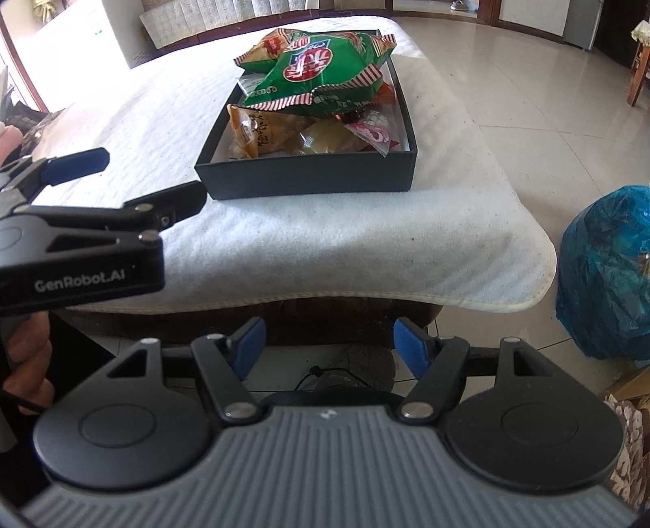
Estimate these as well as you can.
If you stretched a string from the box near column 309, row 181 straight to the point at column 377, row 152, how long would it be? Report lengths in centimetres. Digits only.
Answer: 5.6
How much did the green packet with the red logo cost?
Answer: The photo doesn't show what the green packet cost, so I can't tell.
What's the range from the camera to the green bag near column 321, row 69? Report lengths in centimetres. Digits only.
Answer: 17.8
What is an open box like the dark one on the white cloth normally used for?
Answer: It is normally used for holding and storing things.
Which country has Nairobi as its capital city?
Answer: Nairobi is the capital city of Kenya.
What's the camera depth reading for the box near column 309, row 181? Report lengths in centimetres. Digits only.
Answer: 22.3
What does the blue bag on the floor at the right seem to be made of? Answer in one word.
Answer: Plastic
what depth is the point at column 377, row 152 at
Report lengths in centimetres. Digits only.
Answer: 20.1
